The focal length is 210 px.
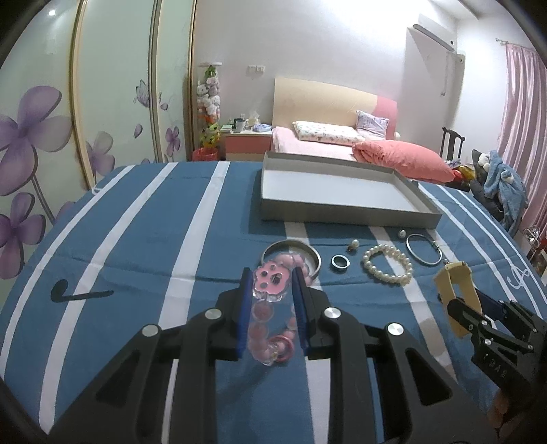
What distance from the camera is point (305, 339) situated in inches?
2.66

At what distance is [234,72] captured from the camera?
5.677 ft

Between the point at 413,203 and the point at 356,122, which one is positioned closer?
the point at 413,203

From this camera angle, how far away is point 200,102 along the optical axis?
173.3 centimetres

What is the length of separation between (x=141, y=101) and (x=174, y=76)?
58.3 cm

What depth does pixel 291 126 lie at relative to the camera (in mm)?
2046

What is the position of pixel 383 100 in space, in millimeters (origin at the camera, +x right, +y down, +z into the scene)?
(1274, -1411, 1880)

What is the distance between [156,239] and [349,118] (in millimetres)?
2333

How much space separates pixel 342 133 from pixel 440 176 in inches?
39.28

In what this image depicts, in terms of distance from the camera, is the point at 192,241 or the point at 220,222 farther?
the point at 220,222

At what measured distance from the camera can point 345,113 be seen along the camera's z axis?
6.478 feet

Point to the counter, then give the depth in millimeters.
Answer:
[154, 239], 244 millimeters

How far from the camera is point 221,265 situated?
223 millimetres

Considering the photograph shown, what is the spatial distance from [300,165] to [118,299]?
16.21 inches

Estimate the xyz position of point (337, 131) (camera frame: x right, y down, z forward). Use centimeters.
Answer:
(61.9, -88.2, 182.7)

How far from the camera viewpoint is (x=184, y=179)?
0.386 m

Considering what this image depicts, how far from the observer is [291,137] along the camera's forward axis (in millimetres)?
1775

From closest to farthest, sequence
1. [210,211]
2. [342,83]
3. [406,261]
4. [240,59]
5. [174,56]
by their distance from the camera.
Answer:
[406,261]
[210,211]
[174,56]
[240,59]
[342,83]

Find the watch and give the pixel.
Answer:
[451,290]

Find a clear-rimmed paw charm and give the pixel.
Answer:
(271, 283)
